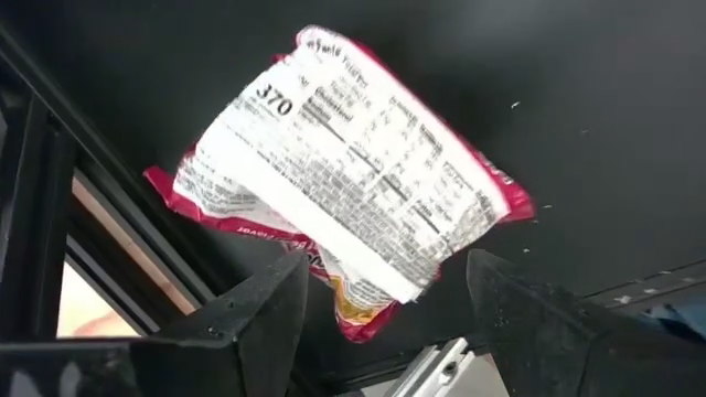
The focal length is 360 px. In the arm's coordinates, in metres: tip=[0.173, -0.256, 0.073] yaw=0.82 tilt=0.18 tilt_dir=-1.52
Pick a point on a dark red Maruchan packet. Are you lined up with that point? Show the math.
Dark red Maruchan packet: pixel (352, 175)
Where the gripper would land: (389, 255)
Gap right in the picture ≈ -0.012 m
Gap up in the picture ≈ 0.026 m
Picture right, in the arm's axes = (cos(yaw), sin(yaw)) = (cos(0.82), sin(0.82)) = (0.682, 0.731)
Picture up, in the arm's axes = (-sin(yaw), cos(yaw)) = (-0.731, 0.682)
Move = gap right × picture right + gap up × picture up = -0.012 × (0.682, 0.731) + 0.026 × (-0.731, 0.682) = (-0.027, 0.009) m
Goal = tip + move = (0.173, -0.256) + (-0.027, 0.009) = (0.146, -0.247) m
Length of the move = √((-0.027)² + 0.009²) = 0.028 m
Lined up (within 0.02 m)? 0.028 ≥ 0.02, so no
